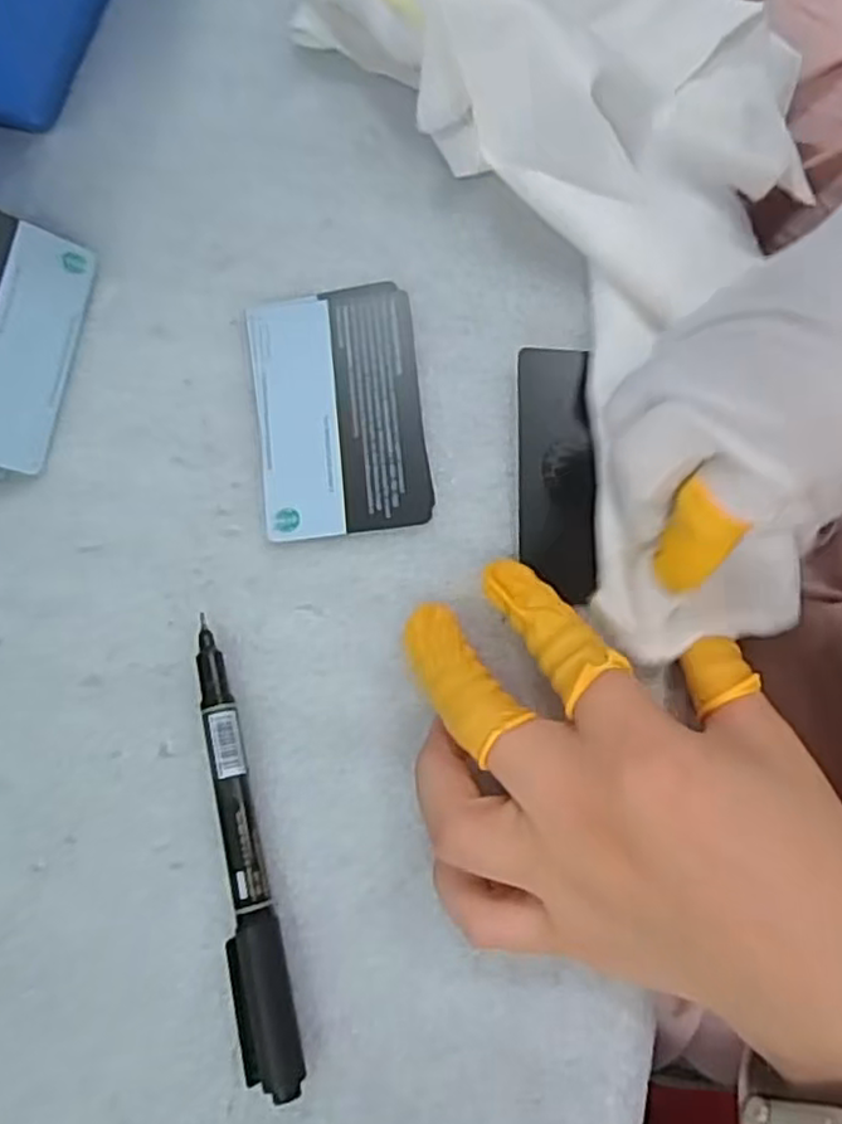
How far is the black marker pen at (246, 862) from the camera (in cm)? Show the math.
Edges: (202, 614), (284, 1103)
True span across the view ≈ 14.3 cm
Apparent span = √((284 − 202)² + (1103 − 614)²) = 496 px
Focal length ≈ 830 px
Depth = focal length × true span ÷ apparent span = 830 × 14.3 ÷ 496 = 23.9 cm
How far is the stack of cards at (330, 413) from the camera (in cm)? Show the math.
Edges: (320, 294), (349, 535)
True span across the view ≈ 8.2 cm
Apparent span = √((349 − 320)² + (535 − 294)²) = 243 px
Depth = focal length × true span ÷ apparent span = 830 × 8.2 ÷ 243 = 28.0 cm
